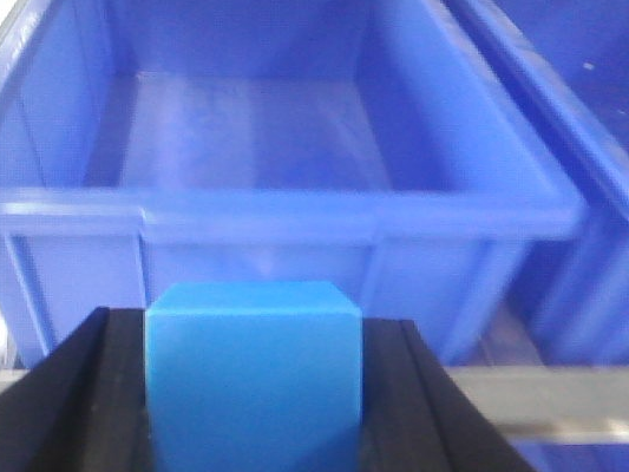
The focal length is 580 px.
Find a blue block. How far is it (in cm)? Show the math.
Pixel: (255, 361)
Opposite edges: (148, 402), (360, 400)
Size in pixels = √((360 - 148)² + (402 - 400)²) = 212 px
True size ≈ 3.4 cm
Distance = focal length · true size / size in pixels = 580 · 3.4 / 212 = 9.3 cm
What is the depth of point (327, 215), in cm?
31.1
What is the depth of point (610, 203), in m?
0.358
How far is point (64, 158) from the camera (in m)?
0.508
